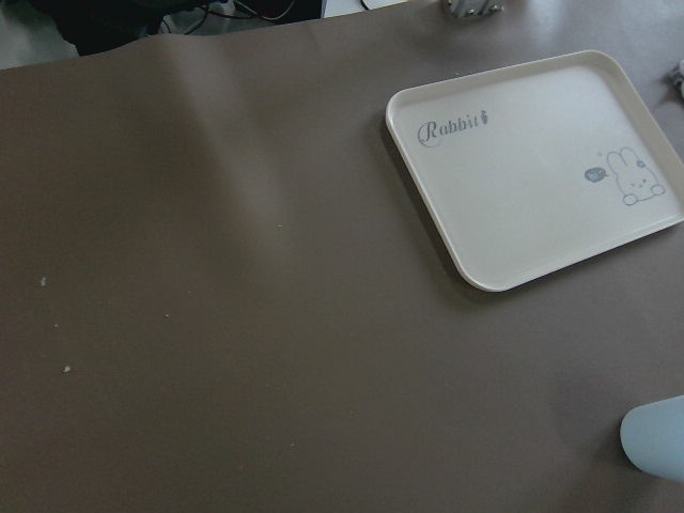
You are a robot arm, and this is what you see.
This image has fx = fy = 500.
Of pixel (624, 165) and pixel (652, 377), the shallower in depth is pixel (652, 377).
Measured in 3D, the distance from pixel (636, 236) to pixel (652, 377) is 13.8 centimeters.
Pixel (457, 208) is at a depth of 47.7 centimeters.
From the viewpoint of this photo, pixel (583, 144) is 53.4 centimeters away.
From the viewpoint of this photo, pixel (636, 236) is 49.8 centimeters away.
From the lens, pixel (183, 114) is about 45.1 centimeters away.
